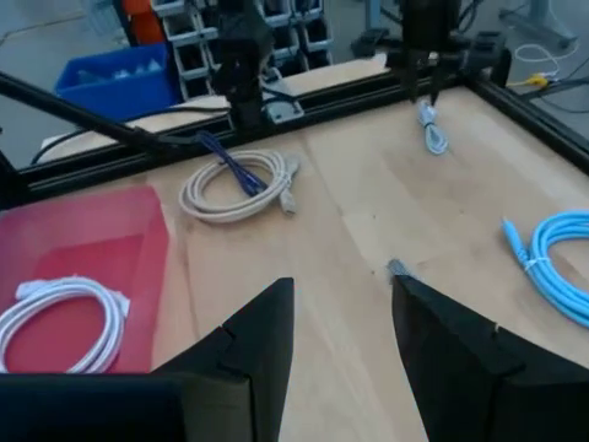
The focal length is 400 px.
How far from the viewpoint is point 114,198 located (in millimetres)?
510

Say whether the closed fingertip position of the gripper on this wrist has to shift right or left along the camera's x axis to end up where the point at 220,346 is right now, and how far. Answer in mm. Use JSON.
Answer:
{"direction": "left", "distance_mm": 25}

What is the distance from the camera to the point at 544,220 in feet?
1.337

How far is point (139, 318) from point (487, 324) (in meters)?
0.357

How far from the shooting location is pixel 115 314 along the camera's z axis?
1.332ft

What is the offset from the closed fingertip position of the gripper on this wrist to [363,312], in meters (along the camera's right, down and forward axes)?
(0.055, 0.070, 0.276)

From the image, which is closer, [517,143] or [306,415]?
[306,415]

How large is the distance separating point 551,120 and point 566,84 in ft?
7.067

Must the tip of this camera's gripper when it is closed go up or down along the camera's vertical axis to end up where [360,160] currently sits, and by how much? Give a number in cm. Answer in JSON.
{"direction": "up", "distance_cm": 10.5}

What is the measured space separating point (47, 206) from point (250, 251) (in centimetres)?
26.6

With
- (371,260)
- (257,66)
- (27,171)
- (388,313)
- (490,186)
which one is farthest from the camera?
(27,171)

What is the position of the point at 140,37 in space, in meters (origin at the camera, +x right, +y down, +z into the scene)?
(-0.955, -1.140, 2.459)

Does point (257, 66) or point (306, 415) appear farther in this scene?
point (257, 66)

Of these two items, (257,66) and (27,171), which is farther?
(27,171)

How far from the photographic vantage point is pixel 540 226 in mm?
402

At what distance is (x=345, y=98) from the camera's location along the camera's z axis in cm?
66.4

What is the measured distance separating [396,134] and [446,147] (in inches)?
2.99

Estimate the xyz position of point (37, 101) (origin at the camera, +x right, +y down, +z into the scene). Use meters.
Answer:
(-0.327, -0.152, 0.506)

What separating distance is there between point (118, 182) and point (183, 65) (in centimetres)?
179.8

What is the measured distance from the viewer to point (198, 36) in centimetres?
210.2

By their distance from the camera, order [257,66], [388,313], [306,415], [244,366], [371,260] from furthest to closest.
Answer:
[257,66] > [371,260] > [388,313] > [306,415] > [244,366]

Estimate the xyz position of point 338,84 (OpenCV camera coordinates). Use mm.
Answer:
(76, -237, 682)

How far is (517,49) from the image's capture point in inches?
102.35

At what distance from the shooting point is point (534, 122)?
1.771ft

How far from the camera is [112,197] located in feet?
1.670

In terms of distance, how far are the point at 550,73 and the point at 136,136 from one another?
262.1cm

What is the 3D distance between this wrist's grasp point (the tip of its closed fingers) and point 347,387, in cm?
26.1
